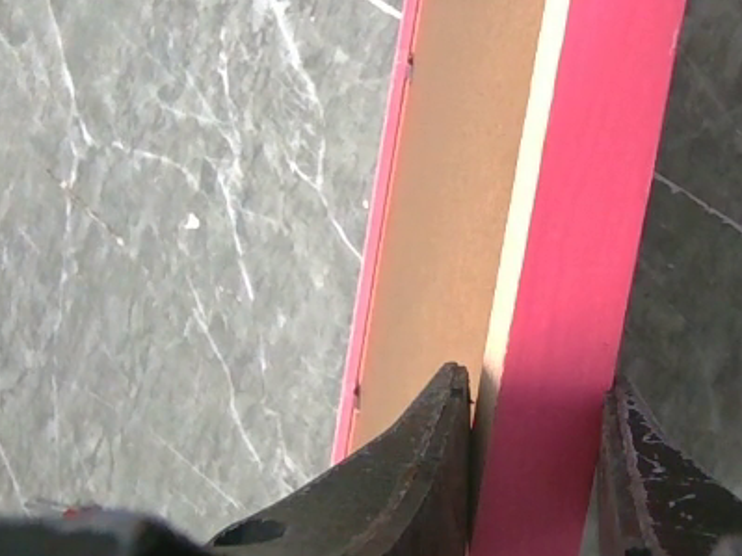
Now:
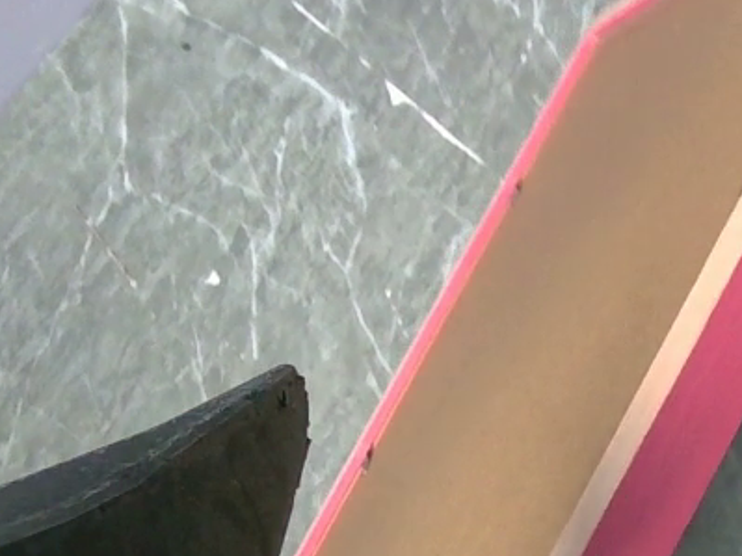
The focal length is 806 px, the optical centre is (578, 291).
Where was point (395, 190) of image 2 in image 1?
[348, 87]
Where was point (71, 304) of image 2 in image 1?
[70, 273]
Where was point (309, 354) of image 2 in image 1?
[302, 285]
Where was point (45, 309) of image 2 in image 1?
[49, 283]
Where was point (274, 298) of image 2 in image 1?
[255, 231]
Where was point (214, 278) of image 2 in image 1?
[193, 221]
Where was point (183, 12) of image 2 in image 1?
out of view
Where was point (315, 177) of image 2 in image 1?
[264, 89]
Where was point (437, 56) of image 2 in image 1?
out of view
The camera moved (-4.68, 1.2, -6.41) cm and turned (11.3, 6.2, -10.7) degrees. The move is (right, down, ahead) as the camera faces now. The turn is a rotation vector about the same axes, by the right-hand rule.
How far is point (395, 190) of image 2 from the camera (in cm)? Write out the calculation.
In image 1: (348, 87)
Lens distortion: small
Without the rotation = (348, 87) rotated by (-11.3, -6.2, 10.7) degrees = (288, 198)
Disparity in x = 288 - 395 = -107 px
Pixels from centre = 288 - 578 = -290 px
Depth = (focal length × move right - pixels from centre × move ahead) / disparity = (806 × (-4.68) - (-290) × (-6.41)) / (-107) = (-3772.08 - 1858.9) / (-107) = -5630.98 / (-107) = 52.6 cm
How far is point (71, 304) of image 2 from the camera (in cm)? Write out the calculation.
In image 1: (70, 273)
Lens distortion: small
Without the rotation = (70, 273) rotated by (-11.3, -6.2, 10.7) degrees = (-65, 326)
Disparity in x = -65 - 71 = -136 px
Pixels from centre = -65 - 578 = -643 px
Depth = (focal length × move right - pixels from centre × move ahead) / disparity = (806 × (-4.68) - (-643) × (-6.41)) / (-136) = (-3772.08 - 4121.63) / (-136) = -7893.71 / (-136) = 58.0 cm
